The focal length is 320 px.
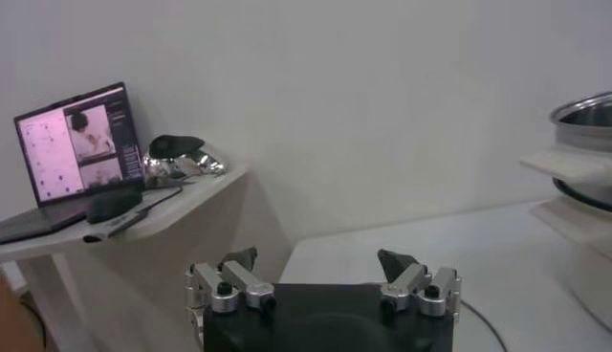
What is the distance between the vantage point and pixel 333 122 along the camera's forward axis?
684 millimetres

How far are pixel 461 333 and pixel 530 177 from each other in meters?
0.42

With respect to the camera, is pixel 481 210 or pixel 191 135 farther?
pixel 191 135

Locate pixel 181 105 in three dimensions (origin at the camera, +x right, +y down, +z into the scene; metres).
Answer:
(-0.297, -0.169, 0.738)

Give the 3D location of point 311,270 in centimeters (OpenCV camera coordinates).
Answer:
(0.7, 18.0, 61.3)

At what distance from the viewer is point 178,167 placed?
2.258 ft

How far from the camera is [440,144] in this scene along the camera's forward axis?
25.78 inches

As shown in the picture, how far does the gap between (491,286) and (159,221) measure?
471 millimetres

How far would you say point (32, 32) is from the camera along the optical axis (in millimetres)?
759

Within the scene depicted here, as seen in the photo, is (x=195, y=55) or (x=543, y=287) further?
(x=195, y=55)

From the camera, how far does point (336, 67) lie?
0.65m

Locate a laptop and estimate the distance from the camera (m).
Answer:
[75, 143], 0.772 m

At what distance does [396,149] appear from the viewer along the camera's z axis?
2.210 feet

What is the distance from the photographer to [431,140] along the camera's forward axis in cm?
65.6

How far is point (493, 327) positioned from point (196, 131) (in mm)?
679

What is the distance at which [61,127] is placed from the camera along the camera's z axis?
77.5 centimetres

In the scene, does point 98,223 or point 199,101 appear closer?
point 98,223

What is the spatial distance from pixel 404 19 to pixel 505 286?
49.7 cm
